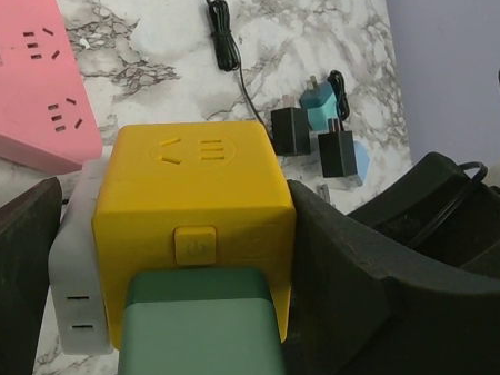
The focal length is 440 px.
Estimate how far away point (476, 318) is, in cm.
4.8
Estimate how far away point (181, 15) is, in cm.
38.1
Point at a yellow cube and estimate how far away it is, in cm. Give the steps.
Position in the image: (195, 194)
Opposite edges: (94, 238), (293, 227)
Size in pixels = √((293 - 94)² + (238 - 227)²) = 199 px
True size ≈ 5.5 cm
Depth = focal length × true size / size in pixels = 440 × 5.5 / 199 = 12.2 cm
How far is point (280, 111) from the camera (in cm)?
45.3
